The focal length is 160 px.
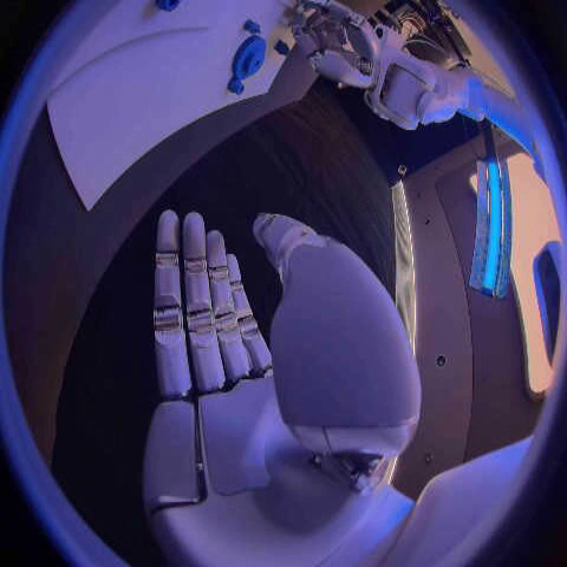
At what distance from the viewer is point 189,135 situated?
18.1cm

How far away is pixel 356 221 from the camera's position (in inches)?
44.87

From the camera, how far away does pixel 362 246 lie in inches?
43.94

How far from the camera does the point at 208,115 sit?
0.598 feet

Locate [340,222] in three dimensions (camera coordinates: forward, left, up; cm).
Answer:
(100.7, -41.8, 33.2)

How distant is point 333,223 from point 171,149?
94.9 cm

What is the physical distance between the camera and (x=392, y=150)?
190.6cm

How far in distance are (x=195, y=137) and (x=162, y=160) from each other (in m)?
0.07

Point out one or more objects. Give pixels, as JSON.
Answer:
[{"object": "black table", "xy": [213, 177]}]

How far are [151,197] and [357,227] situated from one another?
127.0cm

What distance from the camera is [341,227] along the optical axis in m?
1.00

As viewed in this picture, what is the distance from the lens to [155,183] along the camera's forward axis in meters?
0.18

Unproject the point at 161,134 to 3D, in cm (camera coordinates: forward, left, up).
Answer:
(12.7, 14.3, 14.5)

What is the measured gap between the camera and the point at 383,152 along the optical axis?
2.00 m
